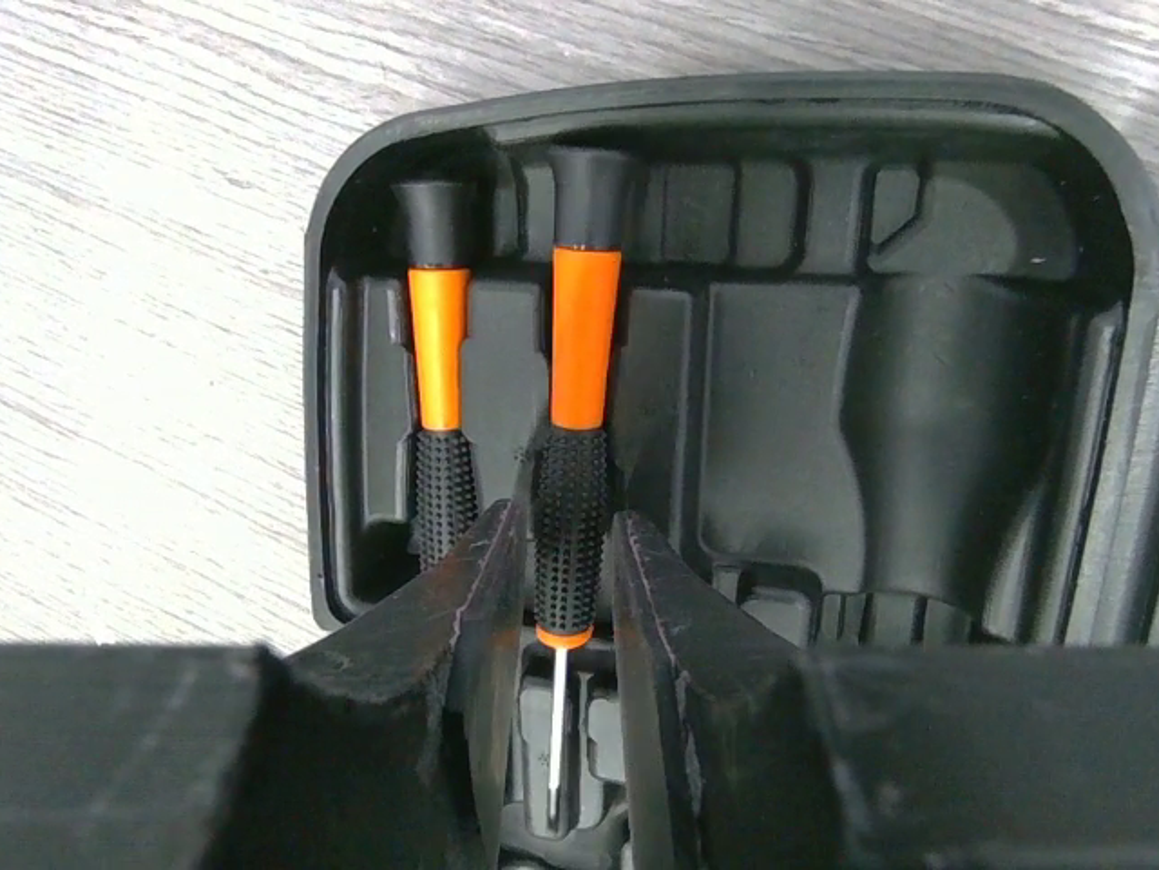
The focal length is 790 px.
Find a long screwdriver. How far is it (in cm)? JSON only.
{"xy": [591, 171], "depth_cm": 12.9}
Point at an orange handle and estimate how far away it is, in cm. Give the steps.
Position in the image: (435, 285)
Edges: (439, 269), (439, 430)
Size in pixels = 430 - 269 = 161 px
True size ≈ 3.1 cm
Depth = focal length × true size / size in pixels = 790 × 3.1 / 161 = 15.2 cm
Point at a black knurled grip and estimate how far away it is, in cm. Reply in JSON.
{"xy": [574, 457], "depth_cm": 14.6}
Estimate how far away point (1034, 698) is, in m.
0.03
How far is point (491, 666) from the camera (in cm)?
10.7
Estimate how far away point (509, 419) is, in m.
0.15
